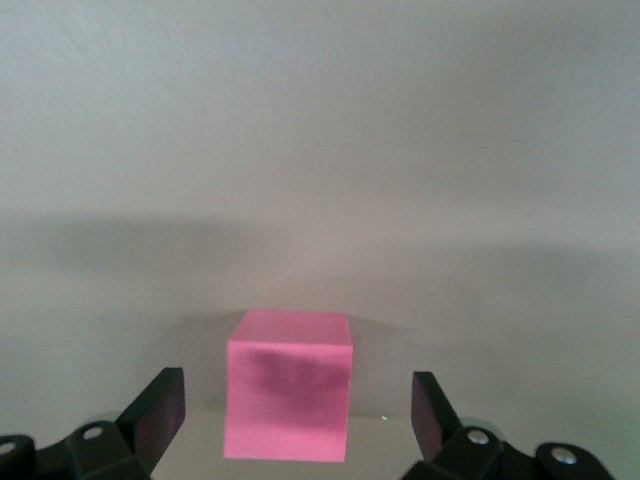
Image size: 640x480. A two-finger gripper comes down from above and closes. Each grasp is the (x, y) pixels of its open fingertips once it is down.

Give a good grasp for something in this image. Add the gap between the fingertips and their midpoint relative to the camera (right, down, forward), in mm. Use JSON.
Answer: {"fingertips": [[218, 367], [365, 375]], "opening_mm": 80, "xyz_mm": [-17, 69, 210]}

